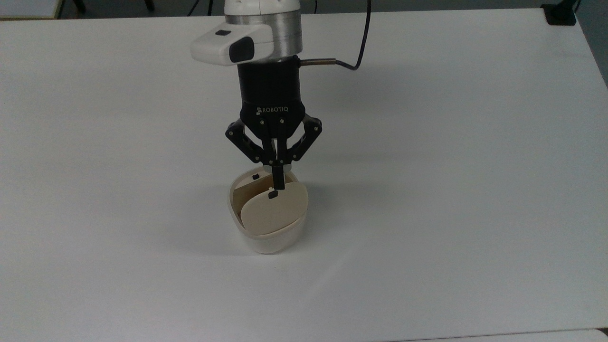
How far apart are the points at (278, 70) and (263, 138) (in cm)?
9.6
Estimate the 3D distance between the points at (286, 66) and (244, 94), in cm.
6.4
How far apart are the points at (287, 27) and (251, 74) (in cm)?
6.7
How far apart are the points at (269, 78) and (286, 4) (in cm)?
8.3
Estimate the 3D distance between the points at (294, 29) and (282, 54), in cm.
3.2
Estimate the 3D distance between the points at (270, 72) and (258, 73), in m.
0.01
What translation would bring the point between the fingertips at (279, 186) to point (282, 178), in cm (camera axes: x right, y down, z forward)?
0.6, -1.1, -1.7
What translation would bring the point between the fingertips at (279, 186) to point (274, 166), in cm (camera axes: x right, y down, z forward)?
-0.5, -2.8, -2.5
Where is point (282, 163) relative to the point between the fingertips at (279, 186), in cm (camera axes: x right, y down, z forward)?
0.6, -3.1, -2.9
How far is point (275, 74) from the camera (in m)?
0.49
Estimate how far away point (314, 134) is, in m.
0.55
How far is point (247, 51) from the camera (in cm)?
45.4
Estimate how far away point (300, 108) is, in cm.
53.3
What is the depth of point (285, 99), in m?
0.51
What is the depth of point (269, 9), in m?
0.45
